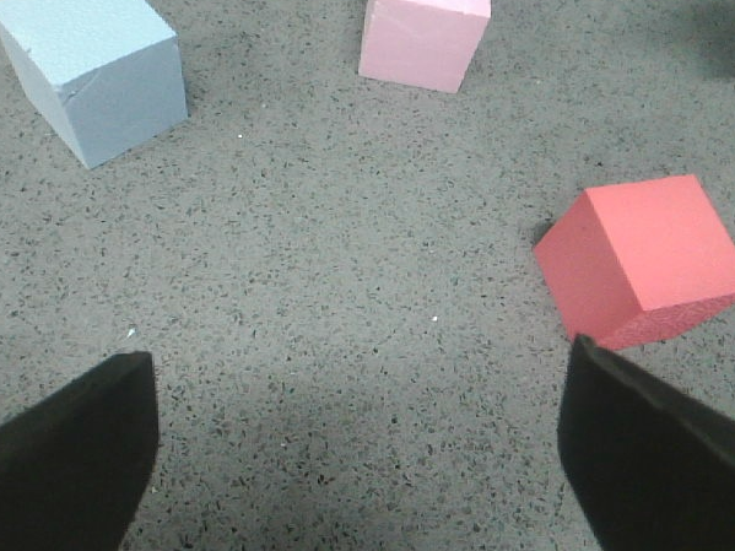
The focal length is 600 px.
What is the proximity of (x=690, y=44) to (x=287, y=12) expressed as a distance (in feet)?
0.933

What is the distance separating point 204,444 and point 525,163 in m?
0.233

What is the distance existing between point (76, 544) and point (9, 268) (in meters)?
0.237

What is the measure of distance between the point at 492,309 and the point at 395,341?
5.5cm

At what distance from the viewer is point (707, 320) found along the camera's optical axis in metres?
0.327

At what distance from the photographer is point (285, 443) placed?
262 mm

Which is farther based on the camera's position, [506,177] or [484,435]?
[506,177]

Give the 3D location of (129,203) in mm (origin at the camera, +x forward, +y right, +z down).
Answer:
(299, -119, -36)

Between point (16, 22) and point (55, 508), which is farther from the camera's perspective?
point (16, 22)

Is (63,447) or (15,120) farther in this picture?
(15,120)

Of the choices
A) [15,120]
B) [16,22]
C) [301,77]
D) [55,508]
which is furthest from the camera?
[301,77]

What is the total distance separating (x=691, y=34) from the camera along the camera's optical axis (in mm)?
432

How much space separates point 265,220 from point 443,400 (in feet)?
0.412

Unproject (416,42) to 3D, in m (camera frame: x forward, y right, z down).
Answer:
(0.336, 0.028, -0.132)

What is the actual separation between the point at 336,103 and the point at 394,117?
0.035m

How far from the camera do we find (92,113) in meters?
0.275

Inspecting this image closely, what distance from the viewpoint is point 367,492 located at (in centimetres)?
25.9

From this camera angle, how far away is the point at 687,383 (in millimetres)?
310

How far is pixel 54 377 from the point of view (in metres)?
0.257

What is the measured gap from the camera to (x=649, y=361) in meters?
0.311

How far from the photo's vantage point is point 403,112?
1.168 feet

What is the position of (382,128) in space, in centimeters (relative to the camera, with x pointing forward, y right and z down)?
(34.8, 0.9, -8.6)

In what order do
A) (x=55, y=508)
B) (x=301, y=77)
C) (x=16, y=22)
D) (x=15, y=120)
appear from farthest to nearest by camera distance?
1. (x=301, y=77)
2. (x=15, y=120)
3. (x=16, y=22)
4. (x=55, y=508)
